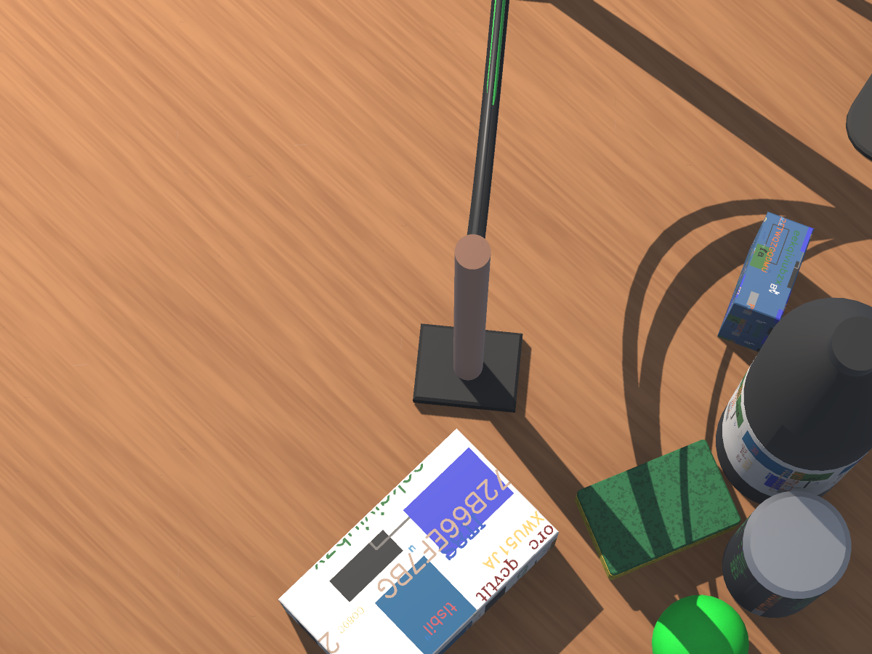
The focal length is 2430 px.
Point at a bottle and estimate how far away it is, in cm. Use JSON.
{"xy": [802, 403], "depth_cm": 135.7}
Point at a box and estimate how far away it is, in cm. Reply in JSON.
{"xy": [765, 281], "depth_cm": 153.2}
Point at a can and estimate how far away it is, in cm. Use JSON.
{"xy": [786, 554], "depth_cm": 147.1}
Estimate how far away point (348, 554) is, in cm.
153.2
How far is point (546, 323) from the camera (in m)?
1.628
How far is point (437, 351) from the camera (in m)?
1.609
